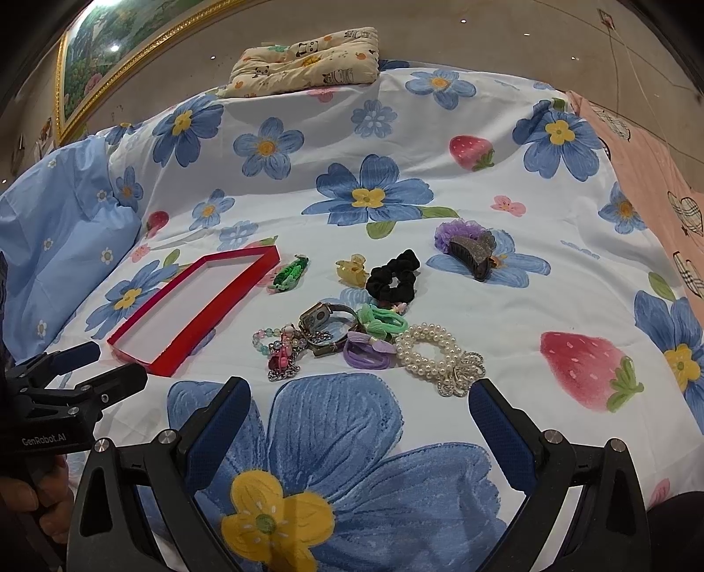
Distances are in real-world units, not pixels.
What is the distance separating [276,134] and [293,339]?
0.57m

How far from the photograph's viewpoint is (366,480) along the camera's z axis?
0.468ft

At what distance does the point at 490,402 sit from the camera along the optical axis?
0.292 feet

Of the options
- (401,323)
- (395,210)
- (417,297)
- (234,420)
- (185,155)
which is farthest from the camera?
(185,155)

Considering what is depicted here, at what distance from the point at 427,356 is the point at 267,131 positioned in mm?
652

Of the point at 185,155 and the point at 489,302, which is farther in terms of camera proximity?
the point at 185,155

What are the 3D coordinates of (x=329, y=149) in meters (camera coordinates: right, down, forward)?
(-0.070, -0.376, 0.590)

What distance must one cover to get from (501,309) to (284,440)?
0.803ft

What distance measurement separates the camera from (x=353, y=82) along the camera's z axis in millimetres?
519

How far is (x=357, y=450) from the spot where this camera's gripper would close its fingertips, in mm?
64

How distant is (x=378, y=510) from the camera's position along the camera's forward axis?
128 millimetres

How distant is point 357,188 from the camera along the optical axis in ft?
1.98

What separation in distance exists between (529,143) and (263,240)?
66.9 cm

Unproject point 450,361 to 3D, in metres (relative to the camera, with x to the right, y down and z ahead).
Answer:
(0.076, 0.049, 0.210)

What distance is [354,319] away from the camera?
28.5 cm

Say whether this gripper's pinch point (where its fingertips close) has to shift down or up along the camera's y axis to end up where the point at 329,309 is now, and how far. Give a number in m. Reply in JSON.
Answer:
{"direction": "up", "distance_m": 0.028}

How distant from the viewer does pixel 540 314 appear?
0.25 meters

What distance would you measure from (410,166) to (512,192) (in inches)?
9.94

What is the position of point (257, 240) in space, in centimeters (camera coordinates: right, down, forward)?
(-20.9, -12.9, 52.8)

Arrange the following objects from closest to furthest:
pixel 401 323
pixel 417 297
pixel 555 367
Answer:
pixel 555 367 < pixel 401 323 < pixel 417 297

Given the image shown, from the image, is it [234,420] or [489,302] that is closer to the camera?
[234,420]

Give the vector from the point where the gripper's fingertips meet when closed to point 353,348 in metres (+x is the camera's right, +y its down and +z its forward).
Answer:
(-0.005, 0.006, 0.119)

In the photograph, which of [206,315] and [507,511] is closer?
[507,511]

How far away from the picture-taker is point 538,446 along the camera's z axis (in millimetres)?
60

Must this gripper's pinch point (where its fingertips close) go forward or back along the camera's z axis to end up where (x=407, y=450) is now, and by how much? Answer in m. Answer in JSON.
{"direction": "forward", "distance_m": 0.022}

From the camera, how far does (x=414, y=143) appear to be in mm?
570

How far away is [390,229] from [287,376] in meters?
0.31
